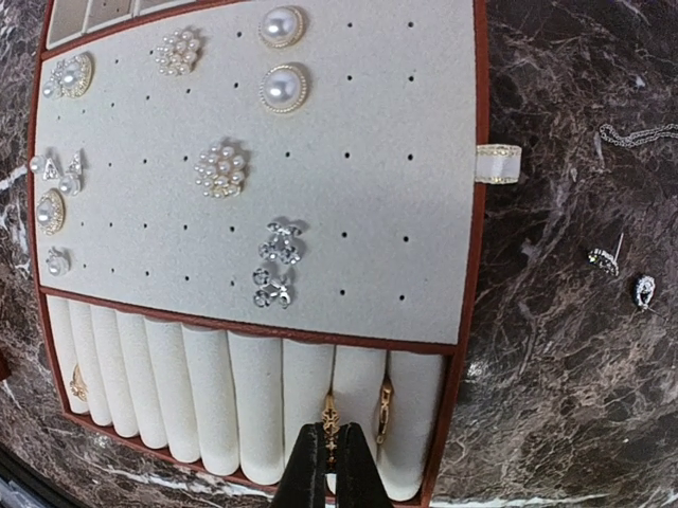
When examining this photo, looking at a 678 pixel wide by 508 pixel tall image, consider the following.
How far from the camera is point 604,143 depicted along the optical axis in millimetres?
87

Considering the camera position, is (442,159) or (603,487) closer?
(442,159)

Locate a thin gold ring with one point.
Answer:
(331, 415)

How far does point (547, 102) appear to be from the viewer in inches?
3.51

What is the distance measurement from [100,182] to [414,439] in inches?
4.83

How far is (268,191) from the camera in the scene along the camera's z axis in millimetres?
87

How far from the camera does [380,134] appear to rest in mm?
79

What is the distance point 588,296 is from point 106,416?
0.601 ft

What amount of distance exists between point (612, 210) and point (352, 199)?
0.085 m

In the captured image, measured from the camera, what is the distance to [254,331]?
0.312ft

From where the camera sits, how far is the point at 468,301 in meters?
0.082

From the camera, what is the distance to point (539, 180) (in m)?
0.094

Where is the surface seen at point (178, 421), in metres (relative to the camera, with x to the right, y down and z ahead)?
(-0.051, 0.057, 0.108)

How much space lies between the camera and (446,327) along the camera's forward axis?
84mm

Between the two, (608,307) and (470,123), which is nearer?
(470,123)

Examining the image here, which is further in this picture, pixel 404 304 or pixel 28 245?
pixel 28 245

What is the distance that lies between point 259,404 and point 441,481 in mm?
80

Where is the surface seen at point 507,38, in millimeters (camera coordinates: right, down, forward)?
(55, -66, 88)

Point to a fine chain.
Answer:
(636, 135)

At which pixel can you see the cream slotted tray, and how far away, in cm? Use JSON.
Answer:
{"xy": [403, 127], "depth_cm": 7.8}
